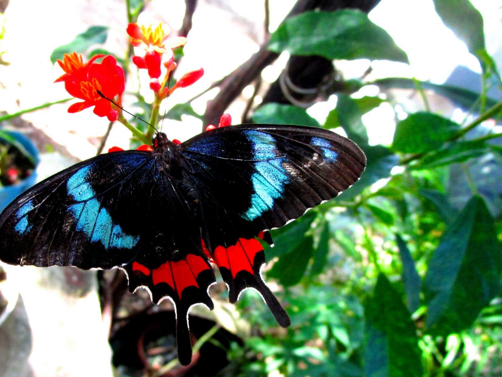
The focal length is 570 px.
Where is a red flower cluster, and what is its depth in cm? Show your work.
Pixel: (159, 56)
Edge pixels: (134, 22), (181, 87)
Apparent size = √((181 − 134)² + (87 − 22)²) = 80 px
True size ≈ 2.1 cm
Depth = focal length × true size ÷ apparent size = 570 × 2.1 ÷ 80 = 15.0 cm
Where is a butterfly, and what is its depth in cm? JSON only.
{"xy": [180, 212], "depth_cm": 18.4}
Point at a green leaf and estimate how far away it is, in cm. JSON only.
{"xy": [391, 356], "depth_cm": 21.1}
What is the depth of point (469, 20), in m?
0.190
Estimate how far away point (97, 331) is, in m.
0.307
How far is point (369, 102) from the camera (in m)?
0.212
